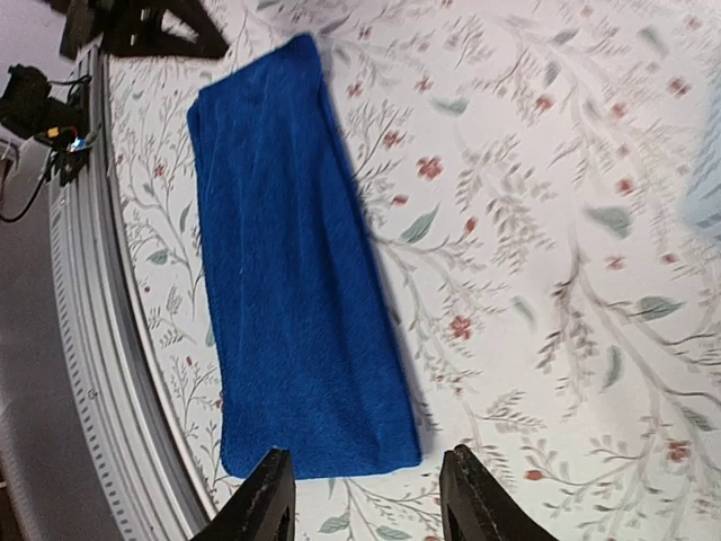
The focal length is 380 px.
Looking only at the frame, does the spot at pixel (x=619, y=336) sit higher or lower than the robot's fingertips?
higher

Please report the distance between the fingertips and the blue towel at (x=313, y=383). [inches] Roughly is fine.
6

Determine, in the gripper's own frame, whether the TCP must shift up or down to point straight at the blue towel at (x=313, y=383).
down

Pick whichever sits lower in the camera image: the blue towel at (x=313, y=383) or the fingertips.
the fingertips

